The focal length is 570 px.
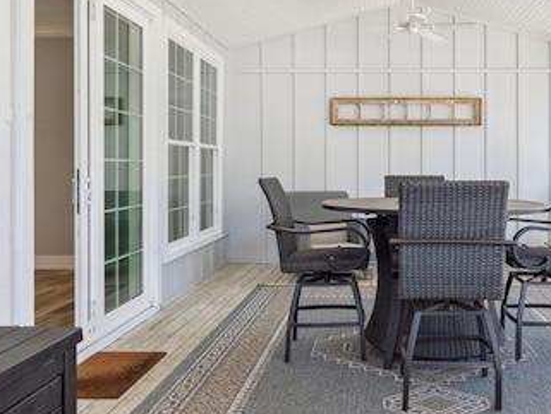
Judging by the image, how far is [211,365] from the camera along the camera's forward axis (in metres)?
3.43

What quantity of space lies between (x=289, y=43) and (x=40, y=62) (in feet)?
9.47

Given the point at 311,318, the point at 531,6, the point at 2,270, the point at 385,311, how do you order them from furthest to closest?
the point at 531,6 → the point at 311,318 → the point at 385,311 → the point at 2,270

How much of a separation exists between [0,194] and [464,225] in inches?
85.4

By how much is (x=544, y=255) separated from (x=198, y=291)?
3.41 meters

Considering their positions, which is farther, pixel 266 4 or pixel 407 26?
pixel 266 4

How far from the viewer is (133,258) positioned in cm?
452

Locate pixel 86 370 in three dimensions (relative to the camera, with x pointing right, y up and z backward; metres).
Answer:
(-1.04, -0.92, -3.48)

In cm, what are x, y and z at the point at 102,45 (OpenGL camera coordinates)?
(-111, 106, -391)

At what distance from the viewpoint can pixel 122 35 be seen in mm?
4266

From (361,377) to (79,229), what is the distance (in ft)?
6.48

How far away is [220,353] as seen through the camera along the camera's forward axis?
365 cm

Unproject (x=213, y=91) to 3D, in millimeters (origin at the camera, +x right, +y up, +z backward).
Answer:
(-685, 1333, -6711)

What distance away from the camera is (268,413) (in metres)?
2.69

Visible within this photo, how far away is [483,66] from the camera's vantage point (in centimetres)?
669

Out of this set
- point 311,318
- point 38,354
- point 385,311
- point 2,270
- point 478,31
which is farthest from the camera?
point 478,31

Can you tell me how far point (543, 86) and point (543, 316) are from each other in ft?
12.0

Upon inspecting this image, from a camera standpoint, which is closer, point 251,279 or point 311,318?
point 311,318

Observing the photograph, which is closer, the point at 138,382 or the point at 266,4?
the point at 138,382

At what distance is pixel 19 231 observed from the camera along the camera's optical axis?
3015mm

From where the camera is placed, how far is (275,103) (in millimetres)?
7145

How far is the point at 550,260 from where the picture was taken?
10.3ft

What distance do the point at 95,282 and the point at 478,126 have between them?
190 inches
